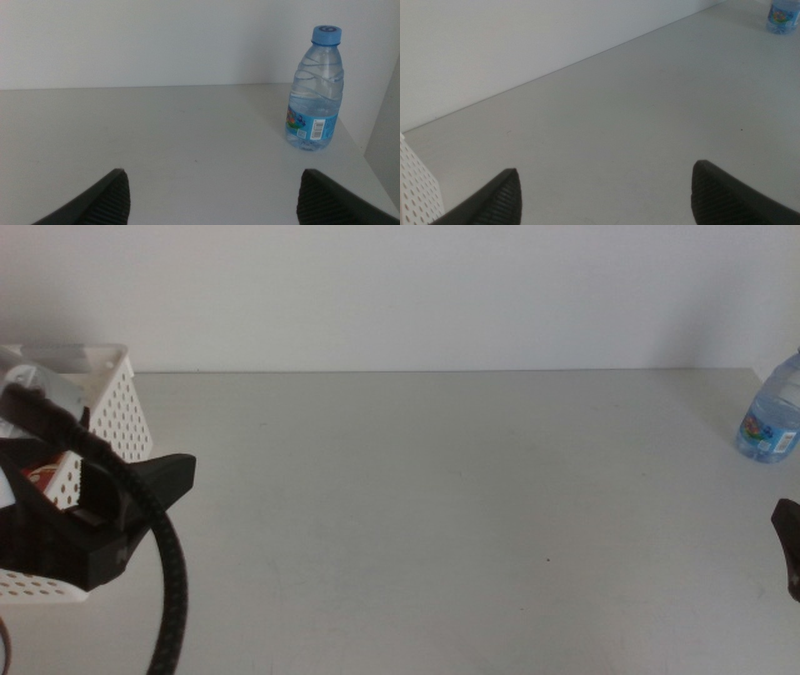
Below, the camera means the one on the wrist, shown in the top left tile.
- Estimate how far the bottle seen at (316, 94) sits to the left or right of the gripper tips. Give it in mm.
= right: 137
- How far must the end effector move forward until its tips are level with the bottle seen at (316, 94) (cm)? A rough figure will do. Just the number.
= 24
